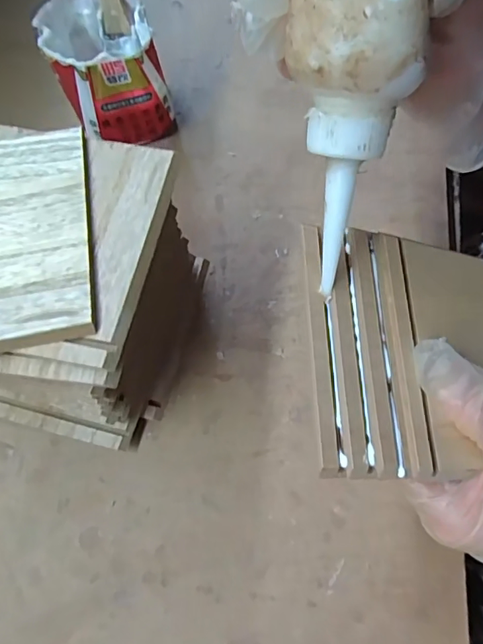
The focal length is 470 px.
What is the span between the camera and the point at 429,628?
0.788ft

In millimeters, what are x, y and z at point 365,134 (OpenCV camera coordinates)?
(44, -66, 160)

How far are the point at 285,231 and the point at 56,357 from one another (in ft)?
0.590

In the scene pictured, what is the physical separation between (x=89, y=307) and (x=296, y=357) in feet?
0.455

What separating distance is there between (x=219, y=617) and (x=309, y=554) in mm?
54

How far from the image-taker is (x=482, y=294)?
0.227 m

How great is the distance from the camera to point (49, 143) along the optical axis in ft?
0.756

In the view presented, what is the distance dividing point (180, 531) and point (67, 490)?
0.068m

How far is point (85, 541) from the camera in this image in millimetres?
270

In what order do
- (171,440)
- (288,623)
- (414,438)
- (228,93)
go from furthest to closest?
(228,93), (171,440), (288,623), (414,438)

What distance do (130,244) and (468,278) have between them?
0.163 m

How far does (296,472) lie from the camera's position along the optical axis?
272mm

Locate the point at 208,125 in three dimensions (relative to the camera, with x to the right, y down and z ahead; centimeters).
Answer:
(-2.4, -15.2, 36.3)

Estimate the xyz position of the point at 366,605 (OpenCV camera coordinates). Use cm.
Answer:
(6.5, 14.5, 24.6)

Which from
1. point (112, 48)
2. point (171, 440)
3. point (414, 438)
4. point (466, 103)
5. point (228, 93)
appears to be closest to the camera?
point (414, 438)

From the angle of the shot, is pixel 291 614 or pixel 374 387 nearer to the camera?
pixel 374 387

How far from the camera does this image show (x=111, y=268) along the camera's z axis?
8.32 inches

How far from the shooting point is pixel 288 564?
0.255 metres

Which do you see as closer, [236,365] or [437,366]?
[437,366]

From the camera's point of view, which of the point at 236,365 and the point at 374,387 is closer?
the point at 374,387

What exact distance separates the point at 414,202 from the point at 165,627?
0.297 metres

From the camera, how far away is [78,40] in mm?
338

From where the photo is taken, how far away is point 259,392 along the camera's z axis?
0.951 feet
